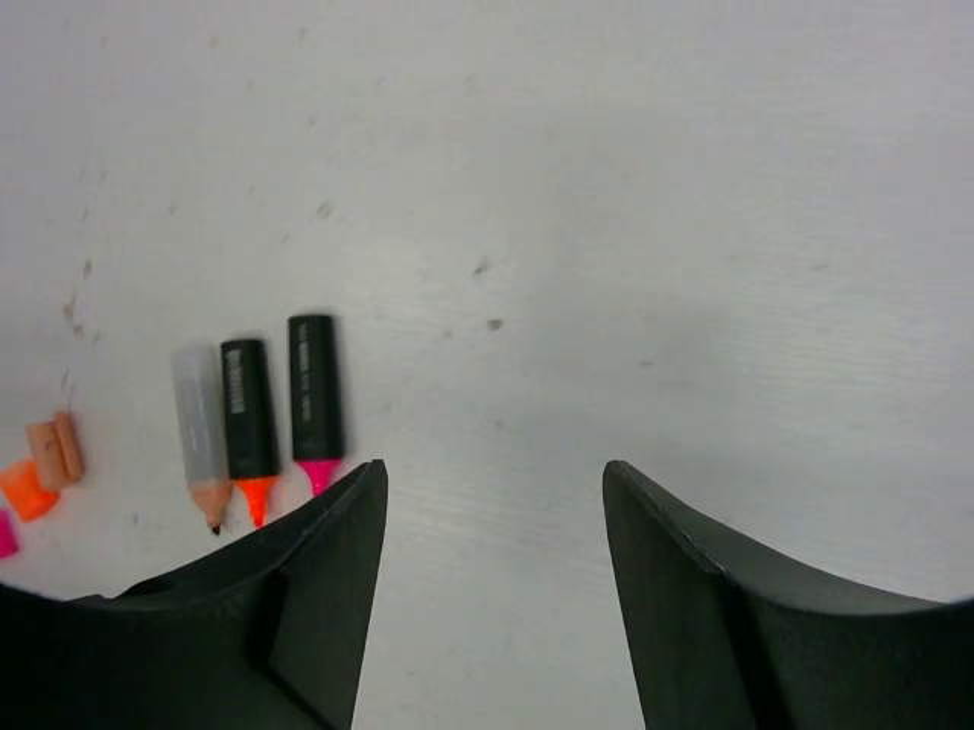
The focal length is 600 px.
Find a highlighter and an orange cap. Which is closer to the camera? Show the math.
Highlighter: pixel (248, 406), depth ≈ 30.6 cm
Orange cap: pixel (28, 501), depth ≈ 35.4 cm
Comparison: 30.6 < 35.4
Closer: highlighter
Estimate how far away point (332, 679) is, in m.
0.098
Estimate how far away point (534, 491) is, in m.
0.279
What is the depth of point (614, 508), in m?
0.134
